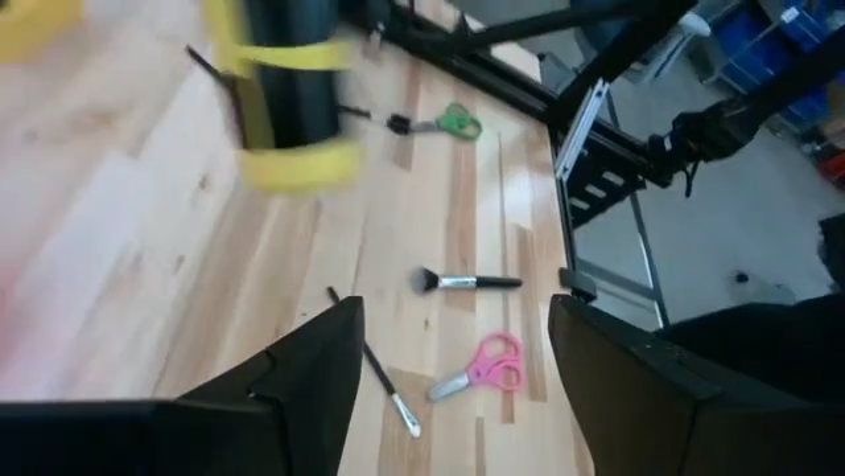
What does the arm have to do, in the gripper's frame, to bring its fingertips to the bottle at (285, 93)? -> 5.0 centimetres left; 5.4 centimetres up; 3.1 centimetres forward
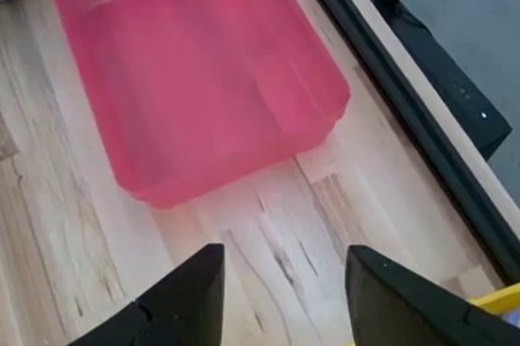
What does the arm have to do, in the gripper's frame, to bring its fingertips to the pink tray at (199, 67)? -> 5.3 centimetres left; 0.2 centimetres up; 36.5 centimetres forward
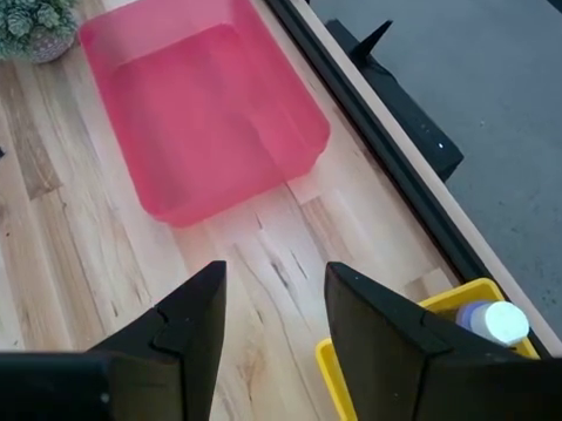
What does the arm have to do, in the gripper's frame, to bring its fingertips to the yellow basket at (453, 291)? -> 15.7 centimetres right; 10.9 centimetres down; 16.6 centimetres forward
